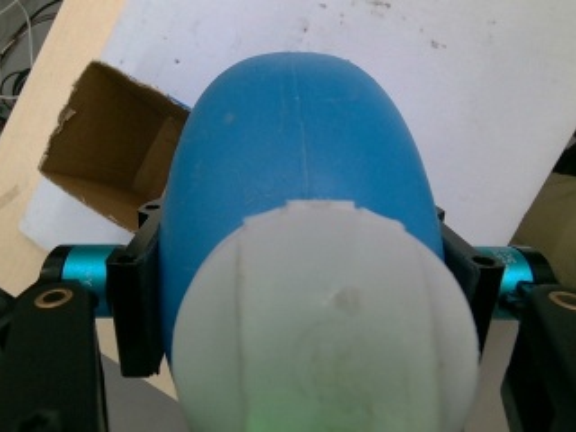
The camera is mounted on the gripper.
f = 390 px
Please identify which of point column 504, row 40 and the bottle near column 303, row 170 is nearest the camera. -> bottle near column 303, row 170
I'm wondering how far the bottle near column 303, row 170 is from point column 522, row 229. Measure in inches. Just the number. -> 22.1
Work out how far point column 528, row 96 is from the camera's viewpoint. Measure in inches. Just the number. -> 16.6
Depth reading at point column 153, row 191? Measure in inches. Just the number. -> 17.3
